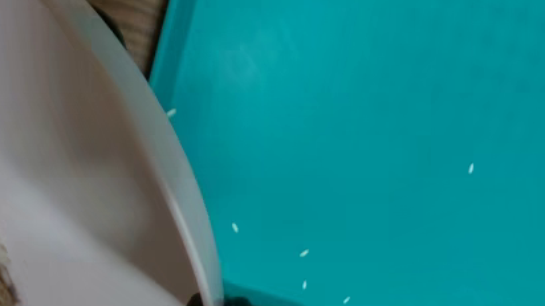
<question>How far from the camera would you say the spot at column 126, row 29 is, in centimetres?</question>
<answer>~22.5 cm.</answer>
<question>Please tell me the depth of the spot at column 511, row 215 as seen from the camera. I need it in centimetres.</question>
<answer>~31.3 cm.</answer>
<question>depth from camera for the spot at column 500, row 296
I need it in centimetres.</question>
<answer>~32.9 cm.</answer>
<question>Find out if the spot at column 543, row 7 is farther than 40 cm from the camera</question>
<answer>No.</answer>
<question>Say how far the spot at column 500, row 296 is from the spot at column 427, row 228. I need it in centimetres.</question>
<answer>~8.7 cm.</answer>
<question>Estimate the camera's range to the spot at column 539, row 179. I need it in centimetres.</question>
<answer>~31.1 cm.</answer>
